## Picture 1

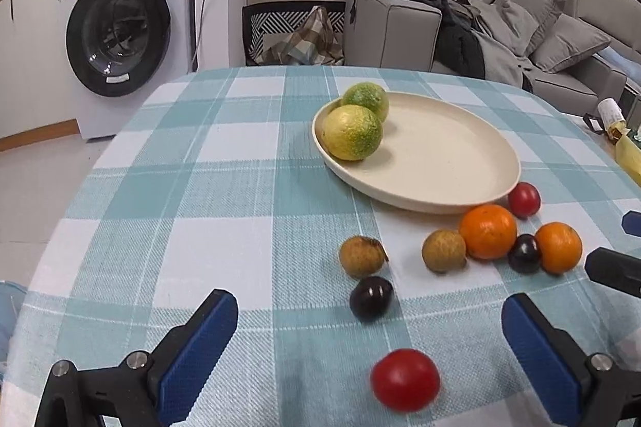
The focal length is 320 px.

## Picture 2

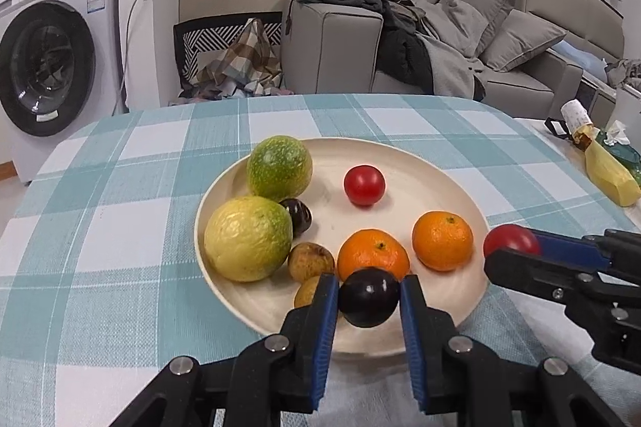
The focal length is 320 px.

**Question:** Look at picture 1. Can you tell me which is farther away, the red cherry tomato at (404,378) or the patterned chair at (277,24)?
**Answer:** the patterned chair

